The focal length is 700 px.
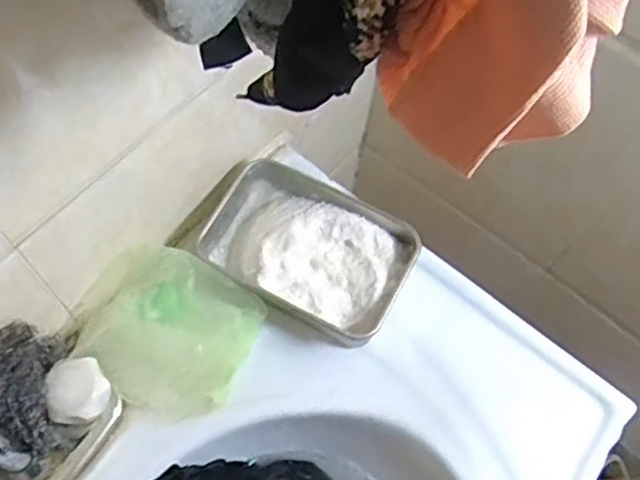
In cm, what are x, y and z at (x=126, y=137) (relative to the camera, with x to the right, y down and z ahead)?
(-11.4, -6.0, 41.1)

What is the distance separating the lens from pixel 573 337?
2.623 ft

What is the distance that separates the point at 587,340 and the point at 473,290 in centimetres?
31.8

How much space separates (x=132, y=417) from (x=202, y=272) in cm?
11.4

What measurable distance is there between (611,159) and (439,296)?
0.563 feet

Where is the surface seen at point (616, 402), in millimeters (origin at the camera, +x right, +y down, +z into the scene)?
(212, 116, 502)

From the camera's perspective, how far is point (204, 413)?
49.4 centimetres

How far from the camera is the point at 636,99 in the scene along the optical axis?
506 mm

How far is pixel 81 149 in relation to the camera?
15.01 inches

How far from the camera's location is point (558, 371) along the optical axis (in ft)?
1.692

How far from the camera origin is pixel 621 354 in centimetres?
76.4

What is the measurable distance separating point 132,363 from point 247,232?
13.0 centimetres

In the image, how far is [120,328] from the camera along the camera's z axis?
492 mm

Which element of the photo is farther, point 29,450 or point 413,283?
point 413,283

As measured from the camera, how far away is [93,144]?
0.386 meters

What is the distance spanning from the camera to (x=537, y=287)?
2.541 ft

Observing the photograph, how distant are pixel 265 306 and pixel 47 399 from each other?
160 mm

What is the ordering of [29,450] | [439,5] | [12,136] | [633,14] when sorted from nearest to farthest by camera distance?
[439,5] → [12,136] → [29,450] → [633,14]

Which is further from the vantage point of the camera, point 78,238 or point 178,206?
point 178,206

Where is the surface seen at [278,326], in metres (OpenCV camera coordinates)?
(-0.031, 0.063, 0.512)

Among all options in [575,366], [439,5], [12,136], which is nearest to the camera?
[439,5]

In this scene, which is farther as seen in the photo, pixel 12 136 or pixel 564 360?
pixel 564 360

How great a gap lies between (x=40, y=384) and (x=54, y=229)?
0.104m
